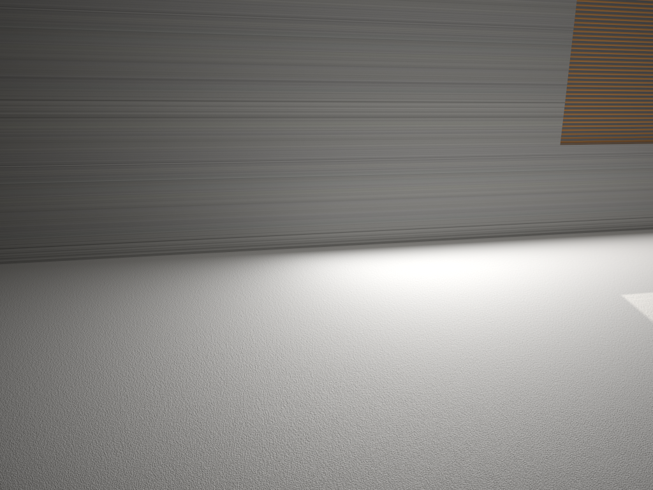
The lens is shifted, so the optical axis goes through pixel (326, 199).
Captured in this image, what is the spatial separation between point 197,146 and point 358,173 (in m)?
1.05

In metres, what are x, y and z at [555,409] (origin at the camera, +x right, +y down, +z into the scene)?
(0.82, 0.75, 2.02)

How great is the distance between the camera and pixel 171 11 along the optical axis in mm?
3240

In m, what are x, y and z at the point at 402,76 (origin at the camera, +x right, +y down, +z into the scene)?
(0.49, -0.80, 3.63)

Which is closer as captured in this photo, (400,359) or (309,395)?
(309,395)

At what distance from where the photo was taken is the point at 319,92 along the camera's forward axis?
354 cm

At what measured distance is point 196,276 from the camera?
127 inches

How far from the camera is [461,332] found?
8.52 ft

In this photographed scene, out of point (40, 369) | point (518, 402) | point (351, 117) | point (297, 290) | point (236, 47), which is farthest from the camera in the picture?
point (351, 117)

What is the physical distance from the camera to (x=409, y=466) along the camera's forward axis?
1.72 m

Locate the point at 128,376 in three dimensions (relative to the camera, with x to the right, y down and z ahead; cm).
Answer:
(-77, 68, 218)

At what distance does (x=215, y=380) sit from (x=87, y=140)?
1822 millimetres

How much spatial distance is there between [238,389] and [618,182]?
3.36 m

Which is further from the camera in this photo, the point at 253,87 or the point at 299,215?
the point at 299,215

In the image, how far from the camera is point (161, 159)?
342 centimetres

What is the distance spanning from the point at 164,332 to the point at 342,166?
1.63m

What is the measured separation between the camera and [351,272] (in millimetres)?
3323

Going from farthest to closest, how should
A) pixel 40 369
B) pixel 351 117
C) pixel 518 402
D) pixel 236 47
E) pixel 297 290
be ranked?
pixel 351 117, pixel 236 47, pixel 297 290, pixel 40 369, pixel 518 402

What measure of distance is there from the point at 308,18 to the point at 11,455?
2672mm

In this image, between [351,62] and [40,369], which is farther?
[351,62]

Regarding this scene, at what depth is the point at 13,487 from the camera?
161 cm

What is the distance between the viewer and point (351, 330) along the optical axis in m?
2.60

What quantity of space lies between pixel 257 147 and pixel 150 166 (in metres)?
0.66
